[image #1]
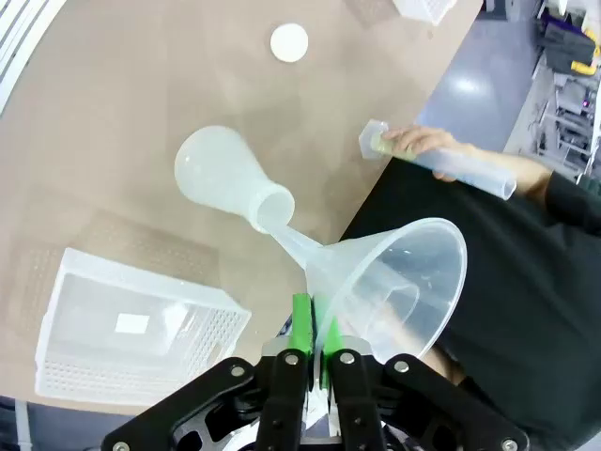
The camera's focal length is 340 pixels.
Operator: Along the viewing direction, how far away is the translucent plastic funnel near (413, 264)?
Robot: 6.8 in.
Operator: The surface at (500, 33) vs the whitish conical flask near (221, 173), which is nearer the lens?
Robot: The whitish conical flask near (221, 173).
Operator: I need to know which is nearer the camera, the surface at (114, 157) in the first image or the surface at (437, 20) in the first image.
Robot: The surface at (114, 157) in the first image.
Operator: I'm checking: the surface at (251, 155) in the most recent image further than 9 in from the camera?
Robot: Yes.
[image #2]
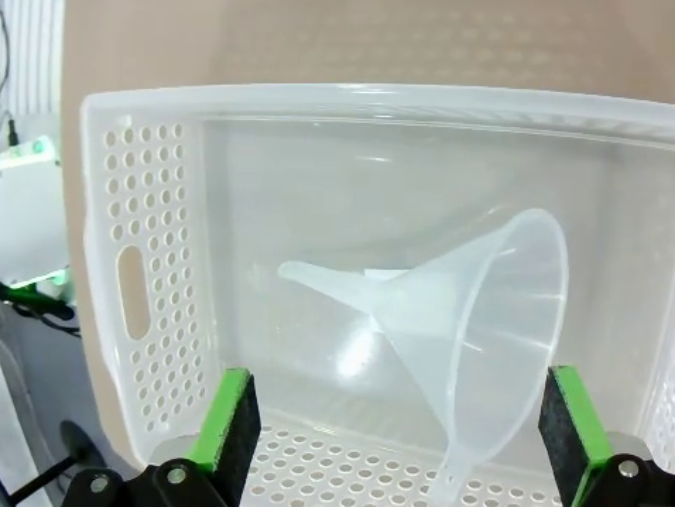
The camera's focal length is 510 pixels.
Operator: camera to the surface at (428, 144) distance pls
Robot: 9.2 in.
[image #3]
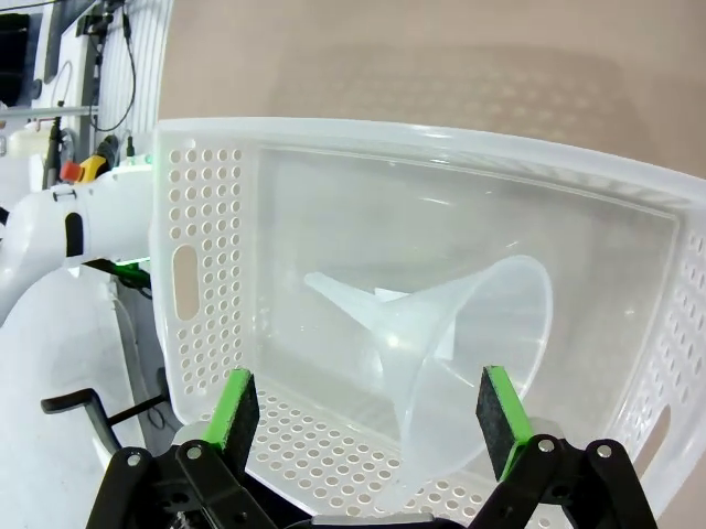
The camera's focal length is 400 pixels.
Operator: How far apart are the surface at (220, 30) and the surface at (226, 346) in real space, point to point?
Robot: 9.8 in.
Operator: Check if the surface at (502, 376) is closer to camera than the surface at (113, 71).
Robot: Yes.
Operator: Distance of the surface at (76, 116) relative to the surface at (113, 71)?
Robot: 5.4 in.
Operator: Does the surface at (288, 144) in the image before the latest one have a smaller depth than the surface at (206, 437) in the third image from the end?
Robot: No.
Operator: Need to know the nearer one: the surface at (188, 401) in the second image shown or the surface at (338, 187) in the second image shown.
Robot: The surface at (338, 187) in the second image shown.
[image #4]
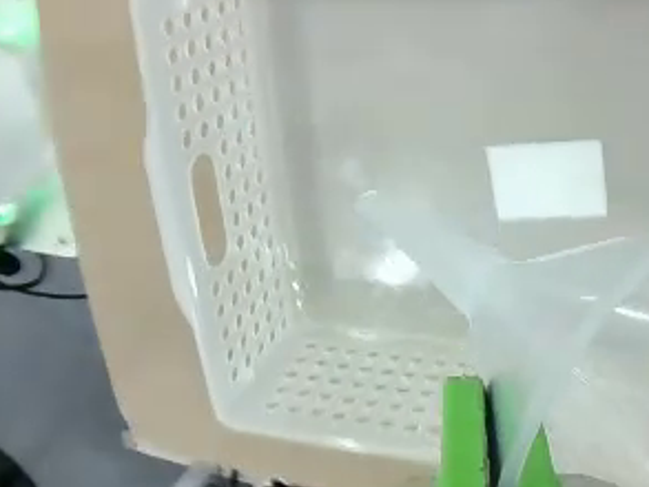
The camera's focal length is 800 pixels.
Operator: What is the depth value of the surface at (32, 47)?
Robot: 23.8 in.
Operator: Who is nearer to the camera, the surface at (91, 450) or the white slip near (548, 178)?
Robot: The white slip near (548, 178).
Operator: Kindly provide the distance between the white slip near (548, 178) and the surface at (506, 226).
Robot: 1.3 in.
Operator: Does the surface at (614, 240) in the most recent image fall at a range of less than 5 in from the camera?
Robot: No.
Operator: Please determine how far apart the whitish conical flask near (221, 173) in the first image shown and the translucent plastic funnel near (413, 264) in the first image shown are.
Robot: 9.5 in.
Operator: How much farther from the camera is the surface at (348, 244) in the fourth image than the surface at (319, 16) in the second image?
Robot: 6.4 in.
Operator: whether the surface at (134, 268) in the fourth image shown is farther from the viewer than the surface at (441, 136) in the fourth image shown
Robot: Yes.
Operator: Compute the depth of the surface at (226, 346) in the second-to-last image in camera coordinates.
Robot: 11.6 in.
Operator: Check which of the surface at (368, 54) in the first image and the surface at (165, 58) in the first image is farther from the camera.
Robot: The surface at (368, 54) in the first image.
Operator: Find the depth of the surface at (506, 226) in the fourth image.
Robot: 14.2 in.
